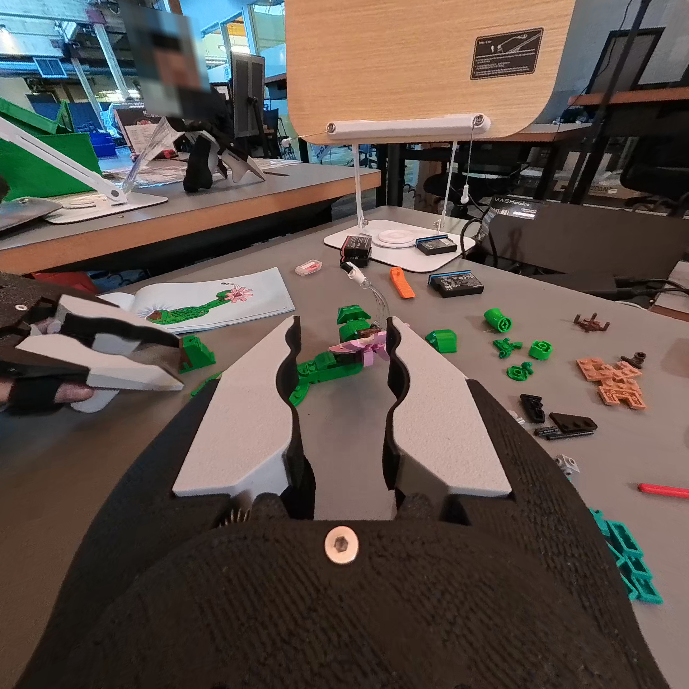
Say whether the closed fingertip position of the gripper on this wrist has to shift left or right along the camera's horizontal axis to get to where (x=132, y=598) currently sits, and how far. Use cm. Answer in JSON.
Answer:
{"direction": "left", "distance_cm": 3.2}

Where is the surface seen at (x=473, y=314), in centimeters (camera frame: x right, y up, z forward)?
(14.3, 3.4, 32.0)

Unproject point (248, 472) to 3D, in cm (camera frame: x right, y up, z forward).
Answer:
(-2.2, -2.9, 6.6)

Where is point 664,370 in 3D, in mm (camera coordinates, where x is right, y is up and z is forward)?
(268, -21, 242)

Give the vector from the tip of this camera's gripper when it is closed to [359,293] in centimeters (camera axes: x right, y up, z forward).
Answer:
(2.0, 5.2, 21.7)

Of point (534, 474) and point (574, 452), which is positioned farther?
point (574, 452)

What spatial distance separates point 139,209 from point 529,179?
8.075 ft

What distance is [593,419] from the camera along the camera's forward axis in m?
0.21

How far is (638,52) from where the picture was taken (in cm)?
150.0

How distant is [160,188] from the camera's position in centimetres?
62.9

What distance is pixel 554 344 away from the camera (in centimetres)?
27.5

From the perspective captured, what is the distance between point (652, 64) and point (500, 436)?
3.74 metres

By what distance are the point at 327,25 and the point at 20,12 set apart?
7.61 meters

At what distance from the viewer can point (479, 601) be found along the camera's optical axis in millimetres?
44

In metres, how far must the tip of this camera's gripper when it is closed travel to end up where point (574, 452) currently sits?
0.18

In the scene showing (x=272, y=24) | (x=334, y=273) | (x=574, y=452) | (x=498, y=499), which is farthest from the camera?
(x=272, y=24)

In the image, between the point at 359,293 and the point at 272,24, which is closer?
the point at 359,293

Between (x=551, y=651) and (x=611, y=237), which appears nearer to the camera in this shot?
(x=551, y=651)

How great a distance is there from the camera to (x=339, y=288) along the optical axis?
1.258ft

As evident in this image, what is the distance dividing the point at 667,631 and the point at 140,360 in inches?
15.37

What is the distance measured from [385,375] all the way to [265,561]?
0.21 metres

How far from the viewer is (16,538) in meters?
0.17

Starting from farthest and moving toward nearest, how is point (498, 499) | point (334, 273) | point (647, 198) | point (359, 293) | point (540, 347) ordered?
point (647, 198) > point (334, 273) > point (359, 293) > point (540, 347) > point (498, 499)

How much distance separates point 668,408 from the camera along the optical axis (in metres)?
0.21

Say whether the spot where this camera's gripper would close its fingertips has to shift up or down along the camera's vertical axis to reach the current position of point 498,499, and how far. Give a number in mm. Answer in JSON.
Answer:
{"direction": "down", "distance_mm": 46}

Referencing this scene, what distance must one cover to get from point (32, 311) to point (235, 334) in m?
0.15

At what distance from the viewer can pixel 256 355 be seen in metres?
0.10
